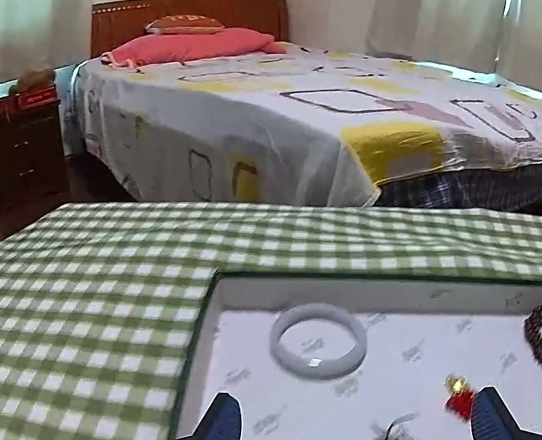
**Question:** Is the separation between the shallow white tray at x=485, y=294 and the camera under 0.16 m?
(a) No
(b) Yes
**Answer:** a

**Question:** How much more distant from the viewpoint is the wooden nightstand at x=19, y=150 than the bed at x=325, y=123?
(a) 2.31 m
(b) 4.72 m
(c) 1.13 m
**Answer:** c

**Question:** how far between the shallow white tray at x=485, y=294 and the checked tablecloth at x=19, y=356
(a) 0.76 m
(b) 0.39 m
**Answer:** b

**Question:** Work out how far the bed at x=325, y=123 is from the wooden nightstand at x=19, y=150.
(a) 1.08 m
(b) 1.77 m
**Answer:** b

